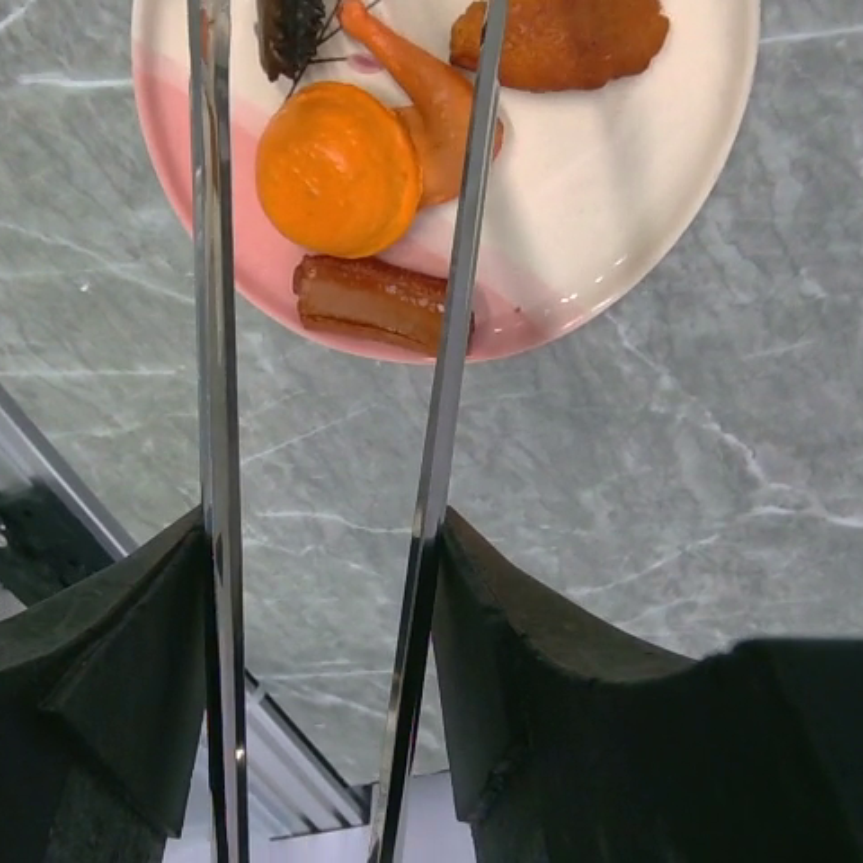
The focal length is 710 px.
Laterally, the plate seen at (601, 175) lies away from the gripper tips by 97 mm right.
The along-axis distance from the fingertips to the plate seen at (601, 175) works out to 156 mm.
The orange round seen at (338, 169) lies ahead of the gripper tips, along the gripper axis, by 133 mm.
